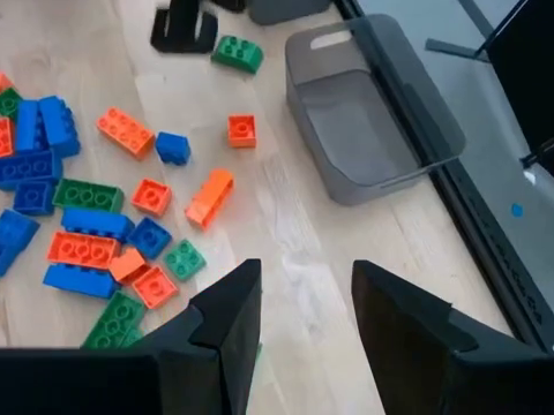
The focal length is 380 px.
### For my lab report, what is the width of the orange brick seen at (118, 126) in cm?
3.4 centimetres

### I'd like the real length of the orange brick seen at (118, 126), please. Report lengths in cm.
6.8 centimetres

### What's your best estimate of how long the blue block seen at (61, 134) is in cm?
7.2 centimetres

